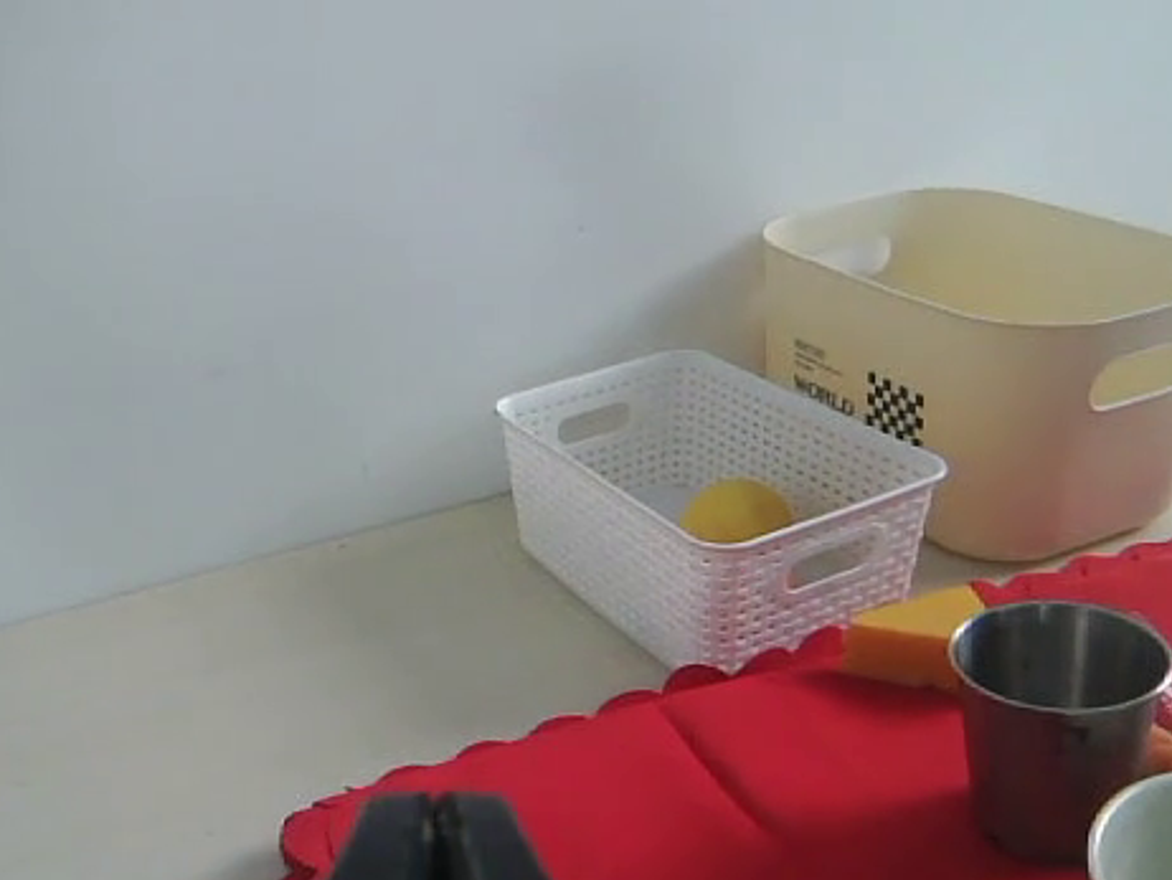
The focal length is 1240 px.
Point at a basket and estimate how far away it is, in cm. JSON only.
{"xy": [615, 445], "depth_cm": 76.5}
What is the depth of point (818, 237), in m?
0.809
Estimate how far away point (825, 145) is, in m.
0.783
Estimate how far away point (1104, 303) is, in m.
0.741
